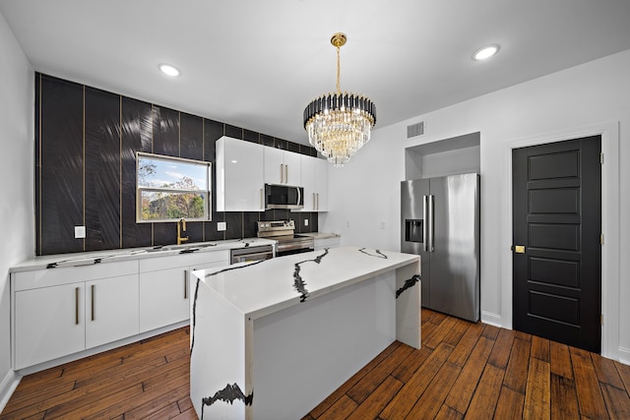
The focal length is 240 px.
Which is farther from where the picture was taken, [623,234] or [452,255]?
[452,255]

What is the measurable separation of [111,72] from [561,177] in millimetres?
4483

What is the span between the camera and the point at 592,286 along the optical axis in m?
2.22

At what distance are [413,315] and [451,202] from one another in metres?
1.53

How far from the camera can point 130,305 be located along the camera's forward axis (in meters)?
2.35

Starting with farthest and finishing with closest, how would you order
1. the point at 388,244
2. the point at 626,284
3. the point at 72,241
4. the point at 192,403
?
the point at 388,244, the point at 72,241, the point at 626,284, the point at 192,403

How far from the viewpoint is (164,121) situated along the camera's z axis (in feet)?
10.0

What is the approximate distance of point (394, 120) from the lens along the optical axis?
357cm

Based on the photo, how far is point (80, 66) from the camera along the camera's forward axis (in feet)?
7.28

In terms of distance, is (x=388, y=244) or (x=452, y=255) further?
(x=388, y=244)

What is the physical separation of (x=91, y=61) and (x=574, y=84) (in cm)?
448

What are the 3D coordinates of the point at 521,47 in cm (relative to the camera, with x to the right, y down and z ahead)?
(173, -136, 202)

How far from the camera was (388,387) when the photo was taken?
1773 millimetres

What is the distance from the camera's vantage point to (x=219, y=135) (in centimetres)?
354

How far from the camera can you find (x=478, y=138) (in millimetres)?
3062

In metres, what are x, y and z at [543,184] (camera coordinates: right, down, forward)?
(2.33, -0.26, 2.45)

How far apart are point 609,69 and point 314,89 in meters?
2.67

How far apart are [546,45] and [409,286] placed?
2336 mm

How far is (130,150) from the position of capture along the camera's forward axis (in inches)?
111

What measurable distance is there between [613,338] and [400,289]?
71.7 inches

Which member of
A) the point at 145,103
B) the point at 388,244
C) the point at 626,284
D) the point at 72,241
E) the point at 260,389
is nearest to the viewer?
the point at 260,389

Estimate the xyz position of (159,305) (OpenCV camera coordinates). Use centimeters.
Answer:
(-162, 100, 252)

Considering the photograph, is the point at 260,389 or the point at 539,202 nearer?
the point at 260,389
